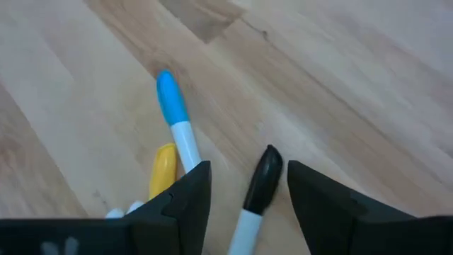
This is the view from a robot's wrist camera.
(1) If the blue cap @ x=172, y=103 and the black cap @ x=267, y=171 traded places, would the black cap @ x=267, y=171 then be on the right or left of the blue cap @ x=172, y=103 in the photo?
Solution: left
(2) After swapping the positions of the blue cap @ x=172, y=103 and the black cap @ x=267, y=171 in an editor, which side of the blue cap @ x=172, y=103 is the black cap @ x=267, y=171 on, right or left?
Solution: left
